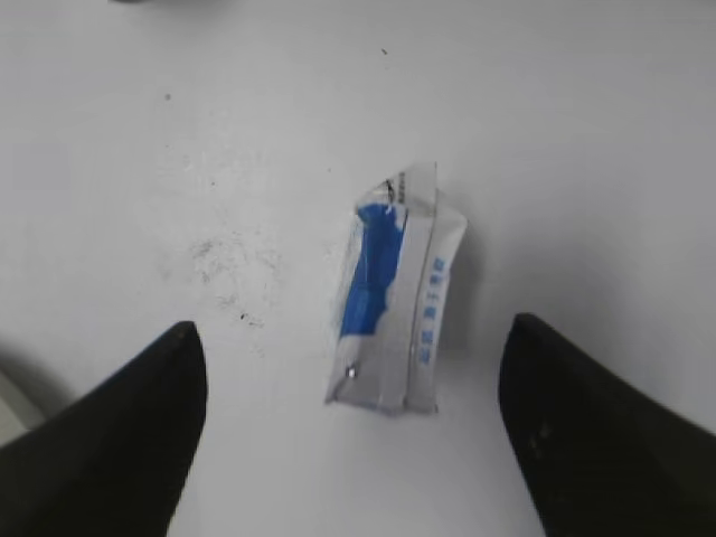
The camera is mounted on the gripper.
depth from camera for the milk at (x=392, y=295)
6.5 in

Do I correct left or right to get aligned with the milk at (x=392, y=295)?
right

